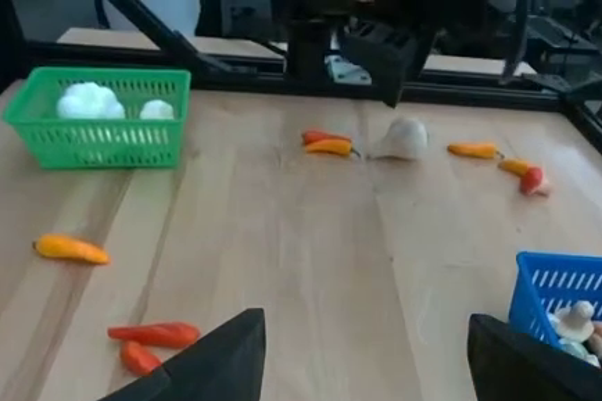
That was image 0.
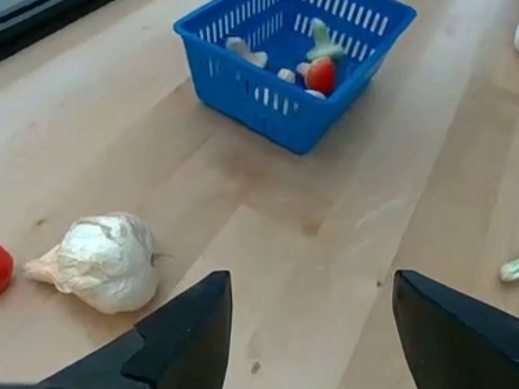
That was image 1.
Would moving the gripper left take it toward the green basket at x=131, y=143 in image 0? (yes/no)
Yes
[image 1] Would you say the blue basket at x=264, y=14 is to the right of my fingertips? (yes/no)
No
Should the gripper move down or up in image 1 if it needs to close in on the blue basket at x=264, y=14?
Up
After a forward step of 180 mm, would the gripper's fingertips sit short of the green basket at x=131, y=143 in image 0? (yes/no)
Yes
